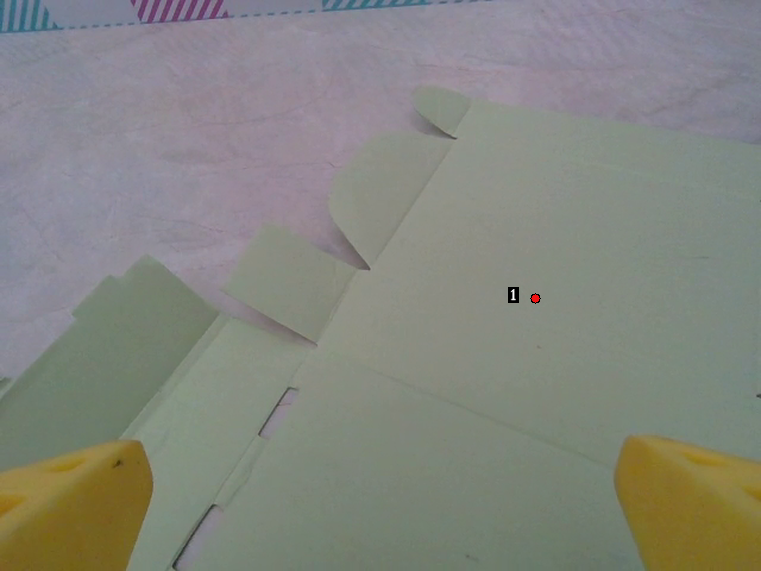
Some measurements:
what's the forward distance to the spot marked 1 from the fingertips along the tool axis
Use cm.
9.6 cm

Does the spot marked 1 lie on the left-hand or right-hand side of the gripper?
right

